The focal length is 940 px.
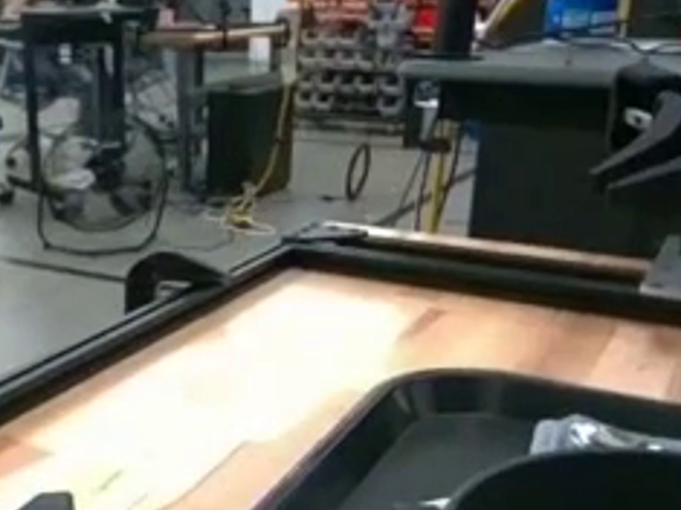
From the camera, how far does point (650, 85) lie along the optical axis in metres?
0.584

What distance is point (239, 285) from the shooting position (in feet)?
2.285

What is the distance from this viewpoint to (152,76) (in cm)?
470.7

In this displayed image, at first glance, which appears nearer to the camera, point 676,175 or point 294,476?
point 294,476

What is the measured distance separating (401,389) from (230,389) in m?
0.100

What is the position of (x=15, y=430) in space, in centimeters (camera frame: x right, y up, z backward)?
(-17.6, -9.4, -48.4)

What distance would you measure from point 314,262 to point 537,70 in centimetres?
52.1

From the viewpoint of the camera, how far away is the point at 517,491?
1.028 ft

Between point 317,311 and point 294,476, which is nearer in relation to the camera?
point 294,476

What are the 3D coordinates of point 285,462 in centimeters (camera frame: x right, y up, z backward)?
(-2.7, -10.1, -45.6)

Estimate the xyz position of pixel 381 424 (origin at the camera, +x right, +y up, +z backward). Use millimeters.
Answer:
(19, -84, -473)

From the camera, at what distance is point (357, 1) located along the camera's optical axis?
16.377 ft

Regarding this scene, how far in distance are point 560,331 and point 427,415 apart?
6.07 inches

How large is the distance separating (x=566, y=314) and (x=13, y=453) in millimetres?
369

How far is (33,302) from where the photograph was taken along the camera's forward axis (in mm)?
3236

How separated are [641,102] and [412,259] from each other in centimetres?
19.9

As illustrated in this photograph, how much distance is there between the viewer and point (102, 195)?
4.378 metres

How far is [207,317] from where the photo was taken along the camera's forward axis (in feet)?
2.099

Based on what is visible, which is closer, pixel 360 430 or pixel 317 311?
pixel 360 430

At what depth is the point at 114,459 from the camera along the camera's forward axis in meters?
0.455

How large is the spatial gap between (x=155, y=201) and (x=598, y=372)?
3882 mm
